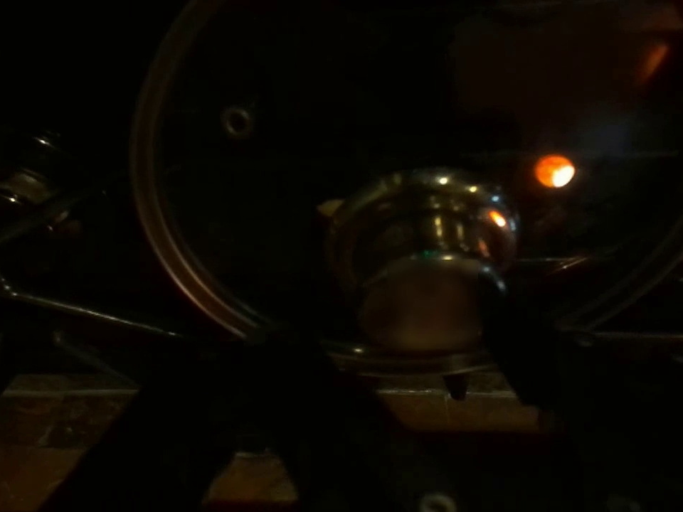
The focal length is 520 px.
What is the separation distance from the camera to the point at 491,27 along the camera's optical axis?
15.2 centimetres

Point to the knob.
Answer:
[423,299]

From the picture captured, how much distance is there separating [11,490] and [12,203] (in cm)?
24.0

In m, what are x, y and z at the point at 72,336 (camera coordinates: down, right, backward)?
(0.043, -0.142, -0.266)

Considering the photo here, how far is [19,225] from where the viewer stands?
0.207 m

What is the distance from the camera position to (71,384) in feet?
1.343

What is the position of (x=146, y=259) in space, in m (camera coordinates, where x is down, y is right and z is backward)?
(0.002, -0.097, -0.253)

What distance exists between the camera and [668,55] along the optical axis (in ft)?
0.511

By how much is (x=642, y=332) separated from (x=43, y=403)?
41.8 centimetres

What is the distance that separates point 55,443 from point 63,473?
2.7cm

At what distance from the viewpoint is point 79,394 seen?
1.348 ft

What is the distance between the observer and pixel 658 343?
0.820 feet

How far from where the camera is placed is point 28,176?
24.6cm

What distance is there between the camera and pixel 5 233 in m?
0.211
